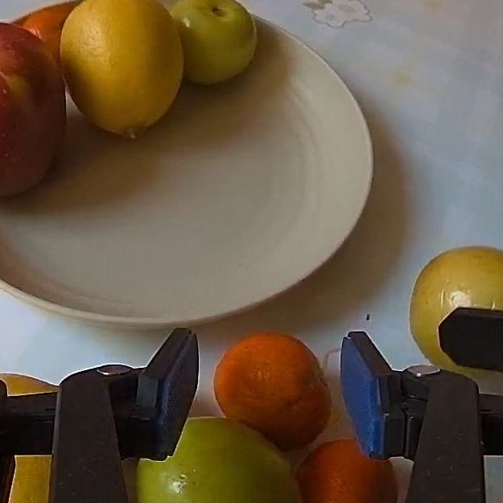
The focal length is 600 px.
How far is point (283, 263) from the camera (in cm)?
23.4
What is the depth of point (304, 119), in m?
0.293
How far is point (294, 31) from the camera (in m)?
0.360
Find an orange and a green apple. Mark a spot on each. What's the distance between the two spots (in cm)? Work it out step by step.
Orange: at (270, 385), depth: about 17.5 cm
Green apple: at (217, 29), depth: about 27.6 cm
Offset in the image plane: about 13.8 cm
Depth offset = 27.6 - 17.5 = 10.1 cm
Distance = sqrt(offset in the image plane^2 + depth offset^2) = sqrt(13.8^2 + 10.1^2) = 17.1 cm
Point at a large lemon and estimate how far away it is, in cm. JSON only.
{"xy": [118, 43], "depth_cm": 23.9}
